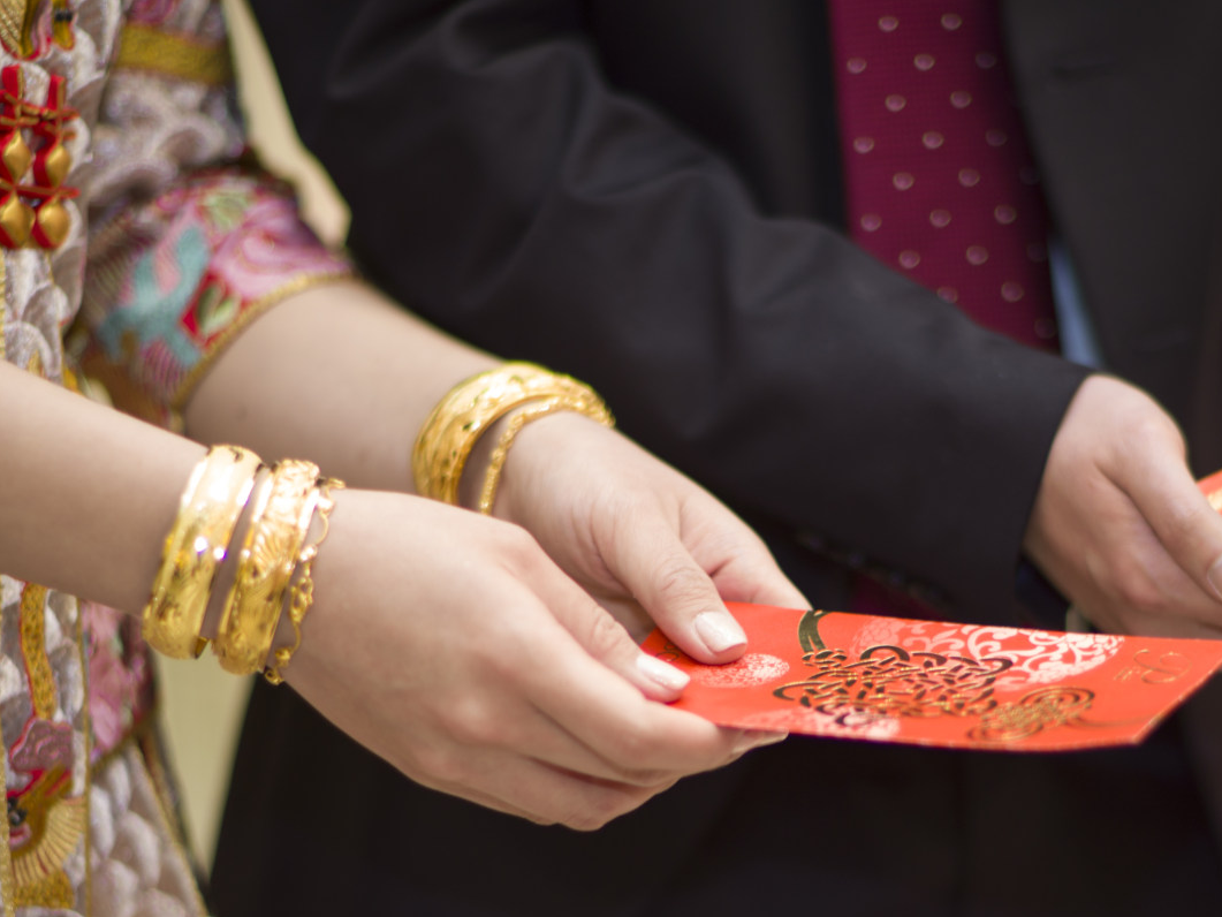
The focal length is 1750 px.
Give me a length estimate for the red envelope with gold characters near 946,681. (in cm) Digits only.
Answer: 15.9
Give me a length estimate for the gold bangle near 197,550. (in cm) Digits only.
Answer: 6.1
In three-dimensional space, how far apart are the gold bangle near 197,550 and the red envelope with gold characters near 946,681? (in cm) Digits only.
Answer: 21.1
